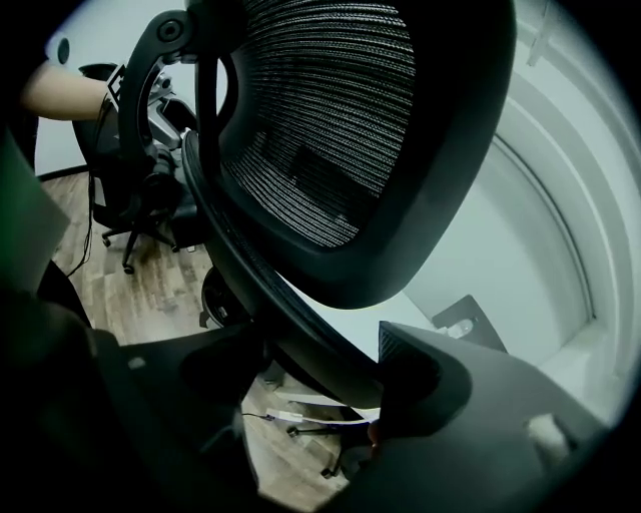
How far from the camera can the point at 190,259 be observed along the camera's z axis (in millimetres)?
913

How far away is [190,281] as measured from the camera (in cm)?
83.7

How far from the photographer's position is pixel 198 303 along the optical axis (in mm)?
793

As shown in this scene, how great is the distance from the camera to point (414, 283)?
26.93 inches
